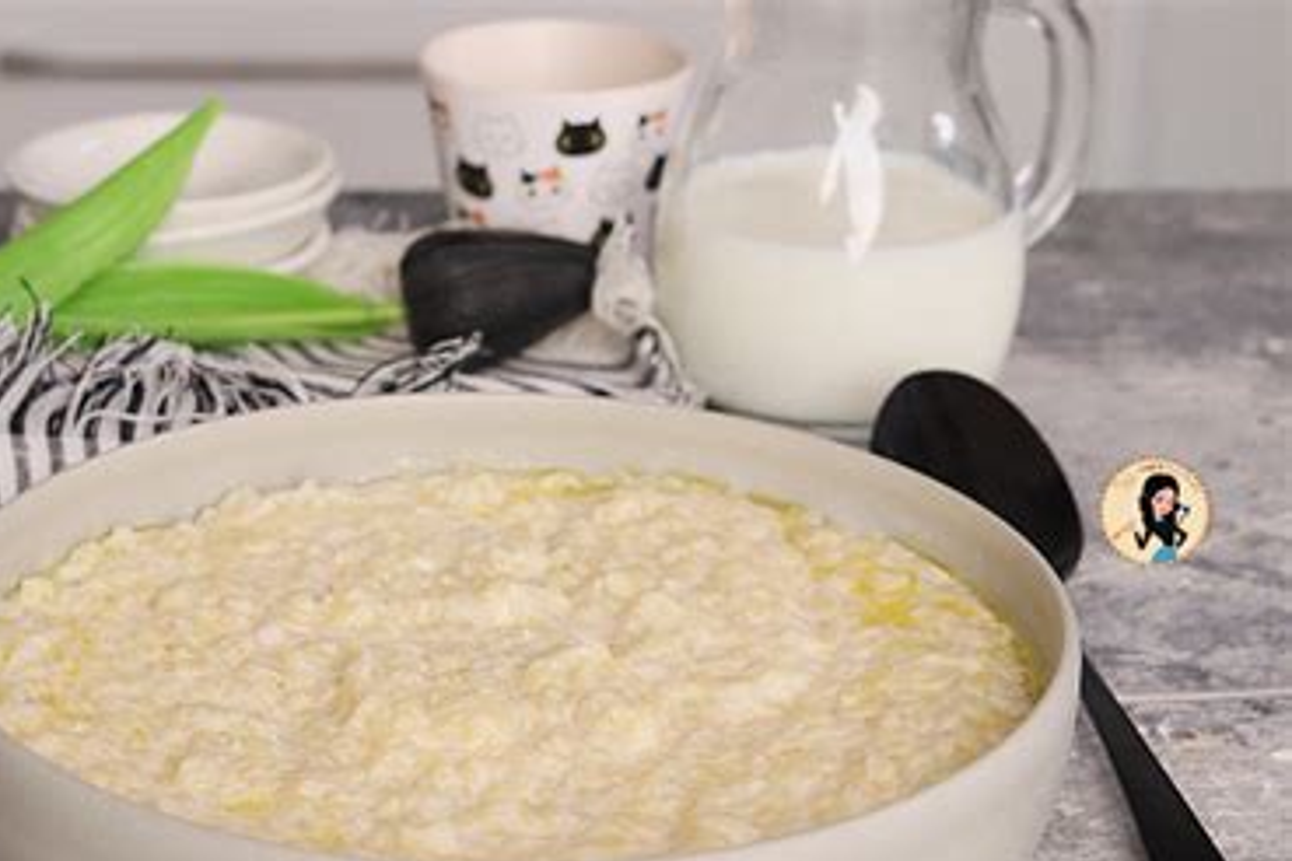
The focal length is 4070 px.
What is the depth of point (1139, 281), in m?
1.19
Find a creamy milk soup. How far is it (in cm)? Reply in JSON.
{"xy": [498, 670], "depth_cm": 84.7}
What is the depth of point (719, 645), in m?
0.86
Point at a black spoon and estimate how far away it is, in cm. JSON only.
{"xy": [1048, 519], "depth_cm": 96.0}
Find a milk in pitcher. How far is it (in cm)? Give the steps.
Pixel: (831, 288)
Edge pixels: (660, 288), (1024, 274)
Size in pixels = sqrt((1024 - 660)**2 + (288 - 274)**2) = 364 px
Physical size ~ 9.3 cm
Depth = focal length * physical size / size in pixels = 4070 * 9.3 / 364 = 104.0 cm
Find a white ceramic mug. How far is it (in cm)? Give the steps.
Pixel: (551, 120)
Edge pixels: (432, 120), (677, 120)
Size in pixels = 677 - 432 = 245 px
Physical size ~ 6.7 cm
Depth = focal length * physical size / size in pixels = 4070 * 6.7 / 245 = 111.3 cm
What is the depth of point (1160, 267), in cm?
119.7
